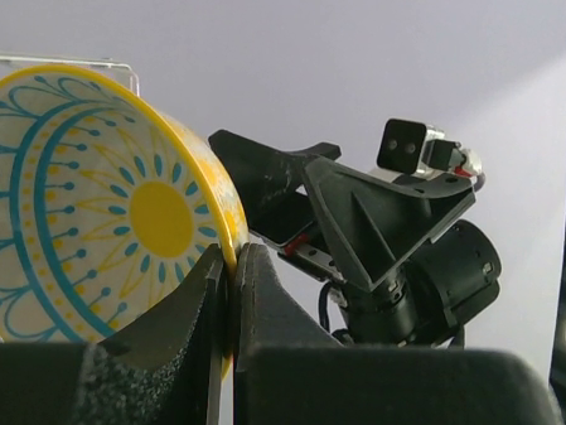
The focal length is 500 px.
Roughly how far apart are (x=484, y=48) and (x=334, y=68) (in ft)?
0.84

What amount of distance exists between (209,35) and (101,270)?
0.54 meters

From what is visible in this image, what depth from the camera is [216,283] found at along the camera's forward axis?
110 millimetres

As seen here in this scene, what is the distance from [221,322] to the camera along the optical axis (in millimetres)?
88

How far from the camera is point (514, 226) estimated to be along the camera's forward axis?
83.8 cm

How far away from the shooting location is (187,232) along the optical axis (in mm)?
178

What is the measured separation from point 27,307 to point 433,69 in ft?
2.33

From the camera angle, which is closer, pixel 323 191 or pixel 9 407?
pixel 9 407

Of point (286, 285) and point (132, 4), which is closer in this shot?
point (132, 4)

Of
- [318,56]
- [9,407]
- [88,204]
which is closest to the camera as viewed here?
[9,407]

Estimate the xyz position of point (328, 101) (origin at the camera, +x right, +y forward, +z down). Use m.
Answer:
(0.065, 0.717, -0.162)

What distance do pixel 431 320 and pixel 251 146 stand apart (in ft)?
0.65

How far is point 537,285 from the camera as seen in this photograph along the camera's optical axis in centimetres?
86.8

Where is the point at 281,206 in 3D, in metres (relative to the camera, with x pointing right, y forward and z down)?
(-0.001, 0.371, -0.005)

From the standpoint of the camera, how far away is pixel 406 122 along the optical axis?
15.17 inches

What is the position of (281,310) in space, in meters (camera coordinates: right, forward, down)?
(0.000, 0.093, 0.018)

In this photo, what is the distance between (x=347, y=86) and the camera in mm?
723

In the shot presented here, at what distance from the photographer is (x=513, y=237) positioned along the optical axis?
2.755 feet

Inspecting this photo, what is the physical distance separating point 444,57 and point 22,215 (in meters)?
0.72

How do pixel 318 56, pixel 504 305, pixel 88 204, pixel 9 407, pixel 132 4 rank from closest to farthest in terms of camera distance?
pixel 9 407 → pixel 88 204 → pixel 132 4 → pixel 318 56 → pixel 504 305

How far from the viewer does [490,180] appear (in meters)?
0.81

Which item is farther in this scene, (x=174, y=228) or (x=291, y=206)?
(x=291, y=206)

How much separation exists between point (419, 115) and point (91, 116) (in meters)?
0.67
